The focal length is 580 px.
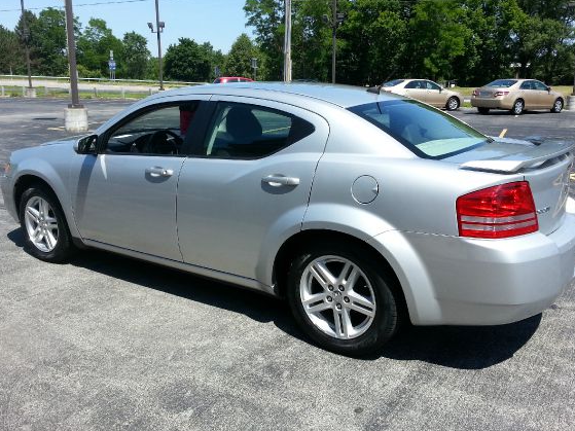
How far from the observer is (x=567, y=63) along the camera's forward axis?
67579 millimetres

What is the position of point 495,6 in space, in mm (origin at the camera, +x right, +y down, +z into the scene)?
(24744, -24865, 68666)

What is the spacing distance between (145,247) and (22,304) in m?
0.97

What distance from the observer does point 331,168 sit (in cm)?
339

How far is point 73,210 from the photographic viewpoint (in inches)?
189

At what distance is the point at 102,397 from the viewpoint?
3.05m

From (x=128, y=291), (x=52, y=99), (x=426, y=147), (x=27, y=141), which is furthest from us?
(x=52, y=99)

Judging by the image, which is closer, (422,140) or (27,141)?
(422,140)

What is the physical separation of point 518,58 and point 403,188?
7480 cm

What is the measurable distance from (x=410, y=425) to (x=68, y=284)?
10.1ft

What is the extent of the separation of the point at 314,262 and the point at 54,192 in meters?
2.68

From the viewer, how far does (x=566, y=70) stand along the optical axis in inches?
2683

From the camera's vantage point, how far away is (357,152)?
3383mm

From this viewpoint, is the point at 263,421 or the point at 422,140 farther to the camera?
the point at 422,140

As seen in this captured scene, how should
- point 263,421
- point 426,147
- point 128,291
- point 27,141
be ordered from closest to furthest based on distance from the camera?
point 263,421 → point 426,147 → point 128,291 → point 27,141

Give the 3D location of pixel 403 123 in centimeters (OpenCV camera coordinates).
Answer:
(74, -59, 370)

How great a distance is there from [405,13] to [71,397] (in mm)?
63740

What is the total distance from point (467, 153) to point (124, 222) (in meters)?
2.54

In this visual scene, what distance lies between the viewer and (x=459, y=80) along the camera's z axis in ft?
224

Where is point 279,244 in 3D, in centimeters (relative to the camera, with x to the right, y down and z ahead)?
(-5, 18, 360)

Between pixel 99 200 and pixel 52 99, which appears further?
pixel 52 99

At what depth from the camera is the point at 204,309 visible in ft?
13.9

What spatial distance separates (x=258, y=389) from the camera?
313 cm
